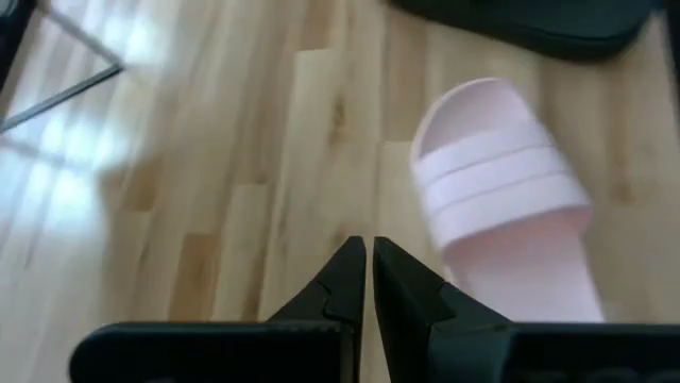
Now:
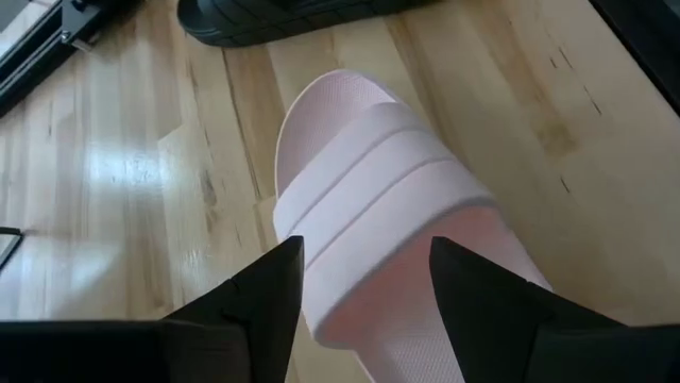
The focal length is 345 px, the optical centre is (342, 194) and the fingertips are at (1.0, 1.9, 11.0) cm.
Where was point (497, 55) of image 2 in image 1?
[606, 124]
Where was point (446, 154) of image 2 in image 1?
[573, 172]
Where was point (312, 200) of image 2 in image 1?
[461, 164]
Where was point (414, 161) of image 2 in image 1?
[553, 168]
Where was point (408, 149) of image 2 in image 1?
[551, 160]
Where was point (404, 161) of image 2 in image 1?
[549, 166]
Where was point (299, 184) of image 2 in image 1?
[453, 150]
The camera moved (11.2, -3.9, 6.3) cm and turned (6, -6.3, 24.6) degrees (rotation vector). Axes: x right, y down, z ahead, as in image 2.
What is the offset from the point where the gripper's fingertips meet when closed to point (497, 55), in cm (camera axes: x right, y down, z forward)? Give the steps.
Match in image 1: (606, 124)
Lens distortion: small
Corrected for the turn = (606, 124) rotated by (-6, 6.3, -24.6) degrees = (610, 39)
Shift in x = 610 - 497 = 113 px
Pixels from centre = 610 - 342 = 268 px
Depth = (focal length * move right - pixels from centre * move ahead) / shift = (345 * 11.2 - 268 * 6.3) / 113 = (3864 - 1688.4) / 113 = 2175.6 / 113 = 19.3 cm
Right of the camera = (x - centre x) * depth / focal length = (497 - 342) * 19.3 / 345 = 8.7 cm
Down from the camera = (y - centre y) * depth / focal length = (55 - 194) * 19.3 / 345 = -7.8 cm
From the fingertips = (right, down, depth) - fingertips = (8.7, -7.8, 19.3) - (1.0, 1.9, 11.0) = (7.7, -9.7, 8.3) cm
Would closing now pinch that exact spot? no
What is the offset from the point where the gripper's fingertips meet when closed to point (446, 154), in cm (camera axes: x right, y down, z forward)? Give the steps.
Match in image 1: (573, 172)
Lens distortion: small
Corrected for the turn = (573, 172) rotated by (-6, 6.3, -24.6) degrees = (601, 98)
Shift in x = 601 - 446 = 155 px
Pixels from centre = 601 - 342 = 259 px
Depth = (focal length * move right - pixels from centre * move ahead) / shift = (345 * 11.2 - 259 * 6.3) / 155 = (3864 - 1631.7) / 155 = 2232.3 / 155 = 14.4 cm
Right of the camera = (x - centre x) * depth / focal length = (446 - 342) * 14.4 / 345 = 4.3 cm
Down from the camera = (y - centre y) * depth / focal length = (154 - 194) * 14.4 / 345 = -1.7 cm
From the fingertips = (right, down, depth) - fingertips = (4.3, -1.7, 14.4) - (1.0, 1.9, 11.0) = (3.3, -3.6, 3.4) cm
Would closing now pinch that exact spot? no
